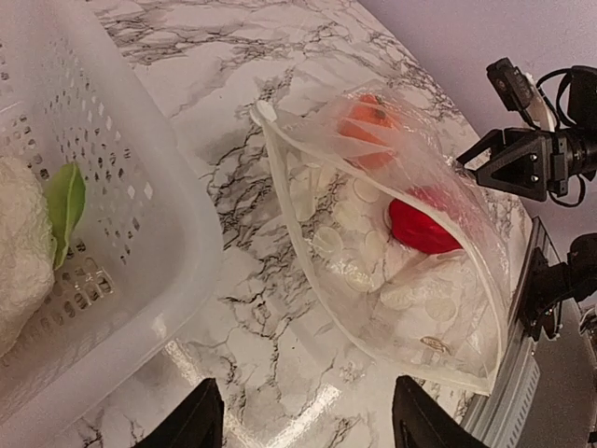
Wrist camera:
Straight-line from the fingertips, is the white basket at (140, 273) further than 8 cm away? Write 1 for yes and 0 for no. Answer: 1
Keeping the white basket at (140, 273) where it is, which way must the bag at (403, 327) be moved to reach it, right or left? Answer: left
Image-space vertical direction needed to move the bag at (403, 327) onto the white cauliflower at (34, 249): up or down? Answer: up
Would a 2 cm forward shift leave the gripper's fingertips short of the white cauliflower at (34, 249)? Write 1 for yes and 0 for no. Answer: 1
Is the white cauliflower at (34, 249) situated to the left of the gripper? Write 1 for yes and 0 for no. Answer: 1
